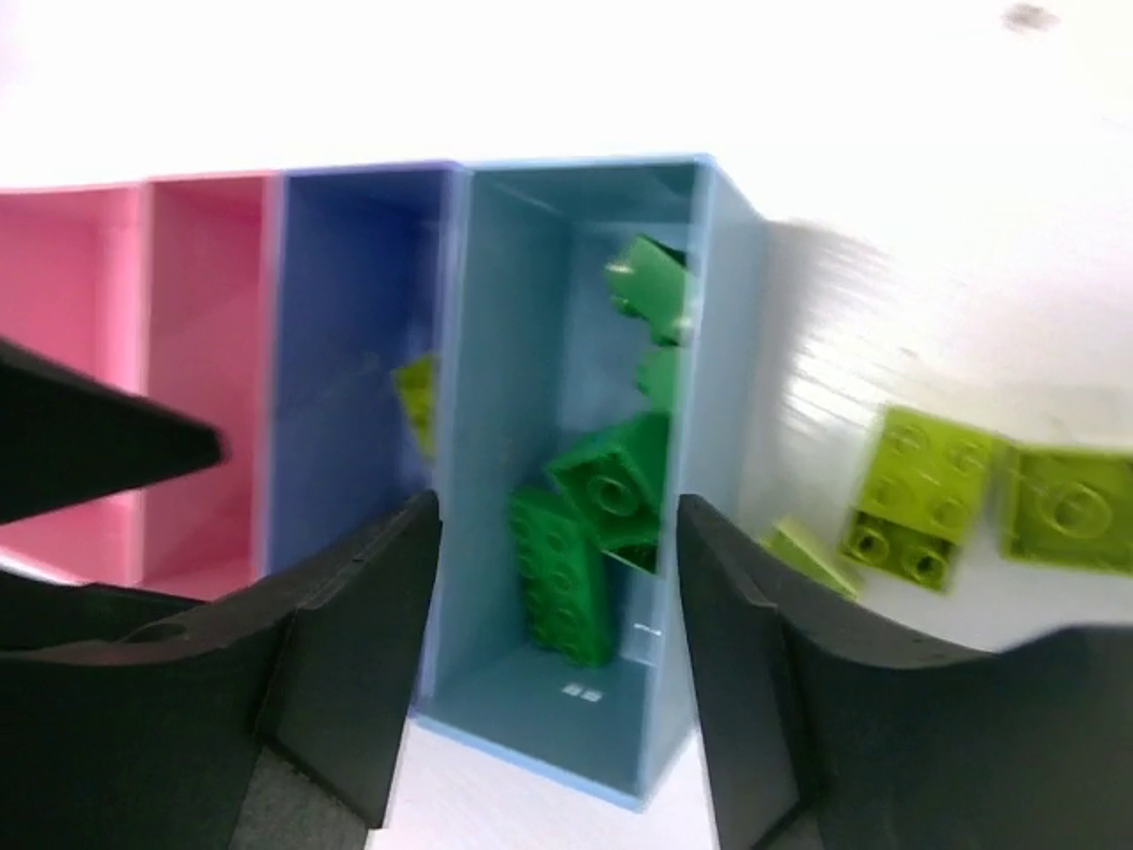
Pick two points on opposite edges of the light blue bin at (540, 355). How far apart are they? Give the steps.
Real size ≈ 16.6 cm
Opposite edges: (560, 779), (614, 161)
Size in pixels = √((614 - 560)² + (779 - 161)²) = 620 px
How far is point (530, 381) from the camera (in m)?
0.24
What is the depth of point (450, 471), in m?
0.21
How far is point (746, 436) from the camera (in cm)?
23.2
